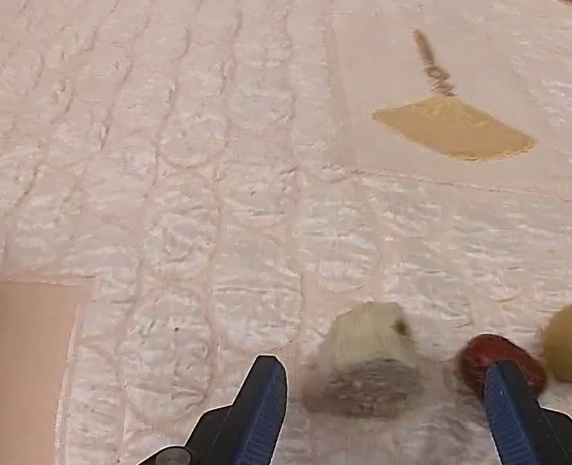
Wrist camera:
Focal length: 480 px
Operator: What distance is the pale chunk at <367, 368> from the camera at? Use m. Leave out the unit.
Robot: 0.114
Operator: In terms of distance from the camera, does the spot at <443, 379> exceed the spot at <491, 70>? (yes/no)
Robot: No
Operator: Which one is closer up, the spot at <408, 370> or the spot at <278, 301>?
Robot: spot at <408, 370>
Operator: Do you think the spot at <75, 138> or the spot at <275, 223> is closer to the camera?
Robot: spot at <275, 223>
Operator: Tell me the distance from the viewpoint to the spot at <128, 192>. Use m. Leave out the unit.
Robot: 0.176
